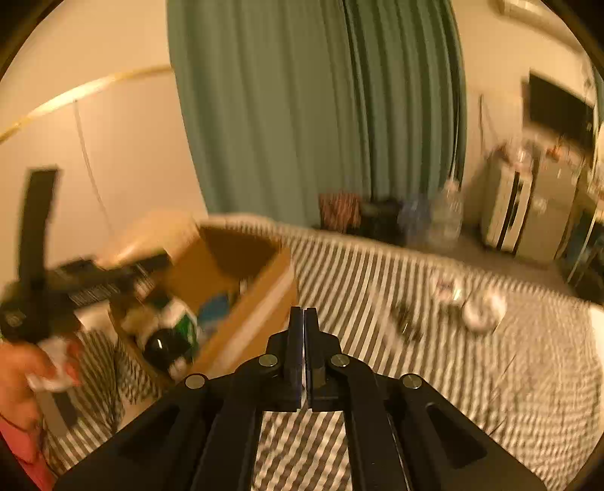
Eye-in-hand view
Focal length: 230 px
What distance separates the checked cloth at x=459, y=379 from the camera, in m? Leave out the unit.
0.248
Would you say point x=147, y=381 lies more than 0.2 m from where the camera is? Yes or no?
yes
If I drew a straight line from point x=200, y=217 to point x=148, y=356, how long would it be, in m? Leave out the unit.
0.529
Determine whether point x=380, y=264 is positioned at a distance of less than 1 m from the camera. Yes or no?
yes
